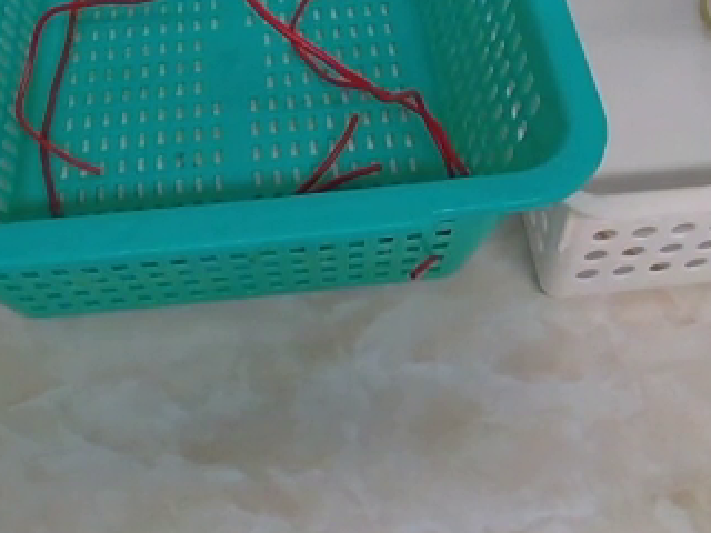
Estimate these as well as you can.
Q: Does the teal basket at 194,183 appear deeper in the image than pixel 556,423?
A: Yes
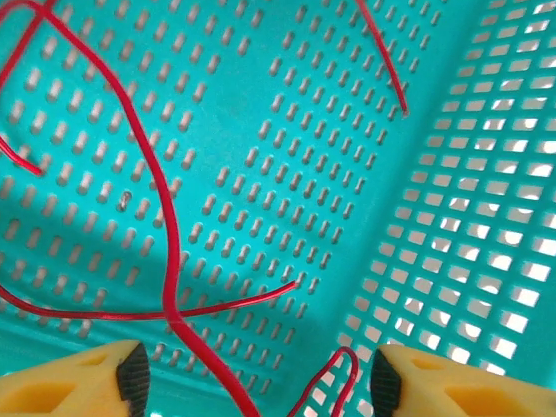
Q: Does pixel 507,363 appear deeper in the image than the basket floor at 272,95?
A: No
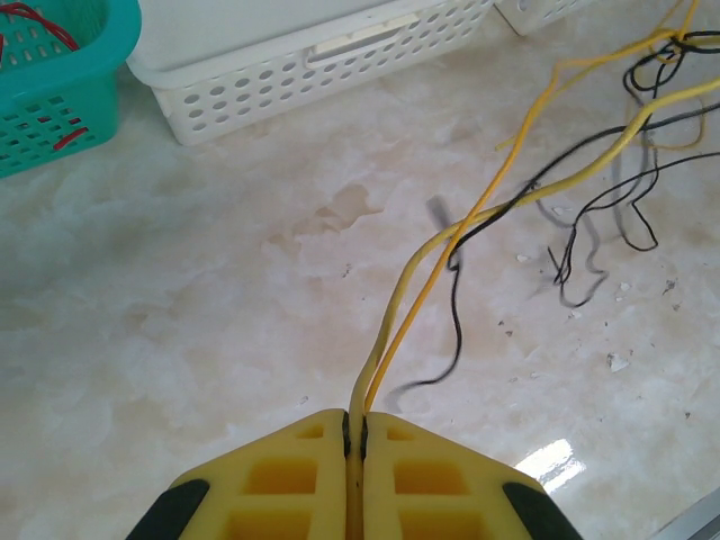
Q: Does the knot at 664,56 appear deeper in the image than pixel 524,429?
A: Yes
